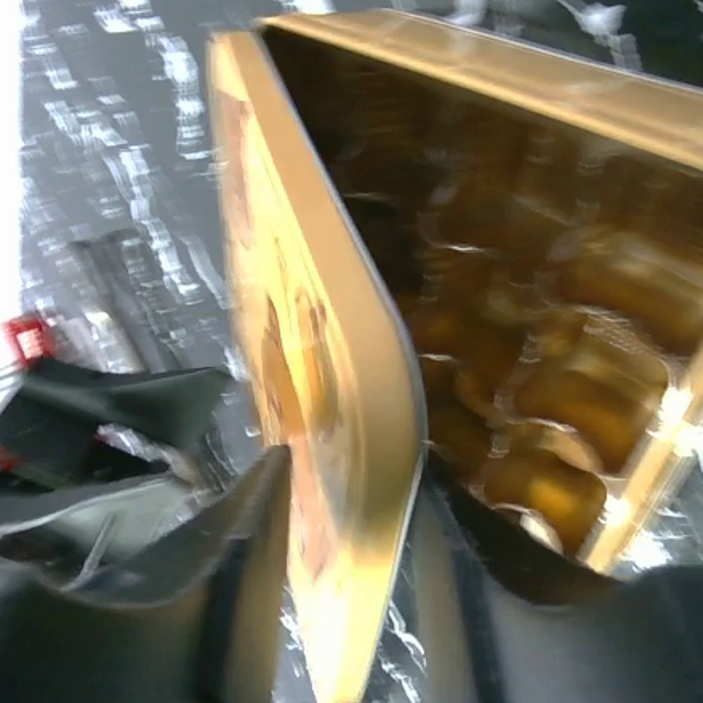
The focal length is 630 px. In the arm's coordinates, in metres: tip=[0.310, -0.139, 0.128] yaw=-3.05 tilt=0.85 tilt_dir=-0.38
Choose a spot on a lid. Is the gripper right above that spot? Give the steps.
Lid: pixel (292, 216)
Spot straight below the gripper: (572, 321)
Gap right in the image ≈ -0.015 m
Gap up in the image ≈ 0.055 m
Image right, in the arm's axes = (cos(yaw), sin(yaw)) = (cos(-3.05), sin(-3.05)) = (-0.996, -0.091)
Image up, in the arm's axes = (-sin(yaw), cos(yaw)) = (0.091, -0.996)
Move = gap right * image right + gap up * image up = -0.015 * (-0.996, -0.091) + 0.055 * (0.091, -0.996) = (0.020, -0.053) m
New position = tip + move = (0.310, -0.139) + (0.020, -0.053) = (0.330, -0.192) m
Distance to move = sqrt(0.020^2 + (-0.053)^2) = 0.057 m
Lined up (within 0.02 m)? 0.057 >= 0.02, so no
